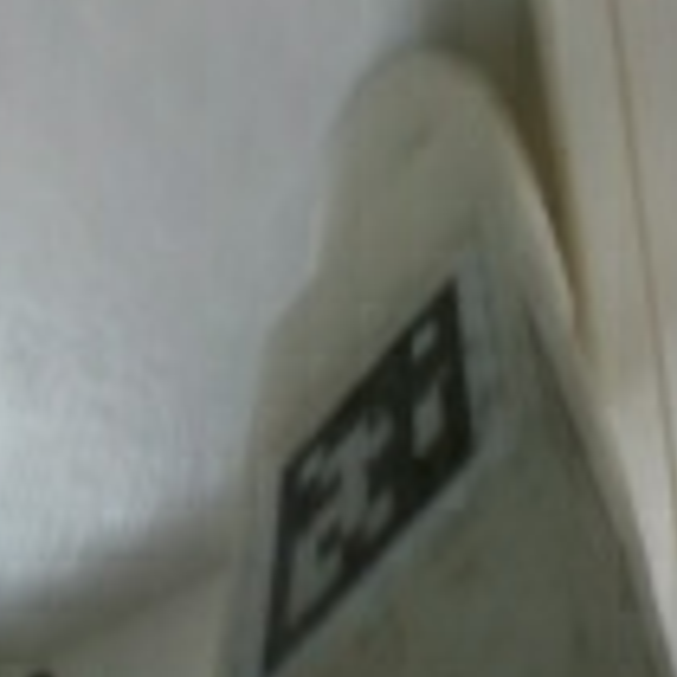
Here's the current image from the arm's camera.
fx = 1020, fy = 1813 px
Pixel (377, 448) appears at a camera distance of 8.8 centimetres.
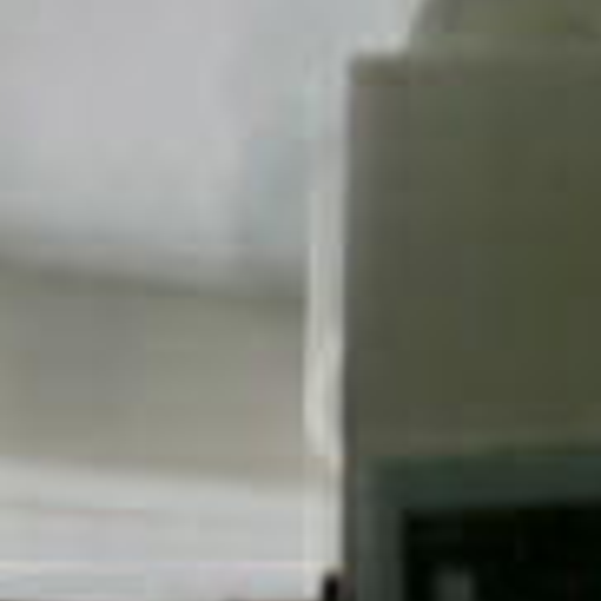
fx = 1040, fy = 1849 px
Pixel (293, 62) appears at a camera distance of 19.0 centimetres.
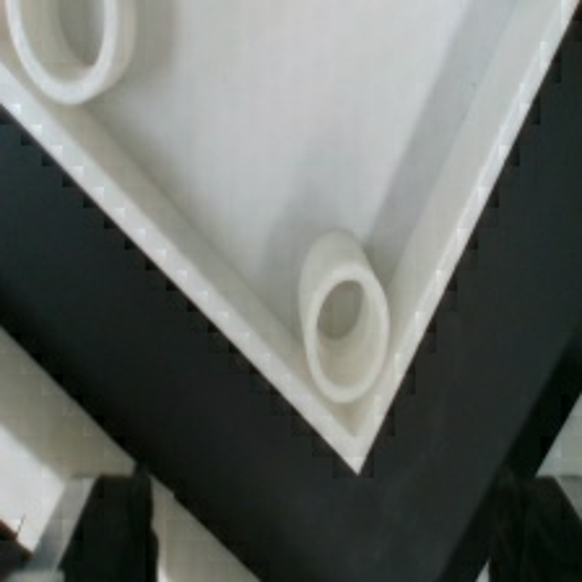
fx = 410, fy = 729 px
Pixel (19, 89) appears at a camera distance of 13.1 centimetres.
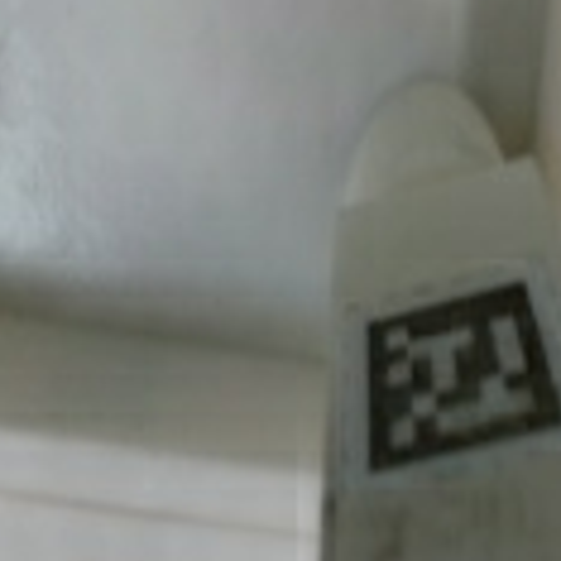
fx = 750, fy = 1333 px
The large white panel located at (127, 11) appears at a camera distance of 14.2 centimetres.
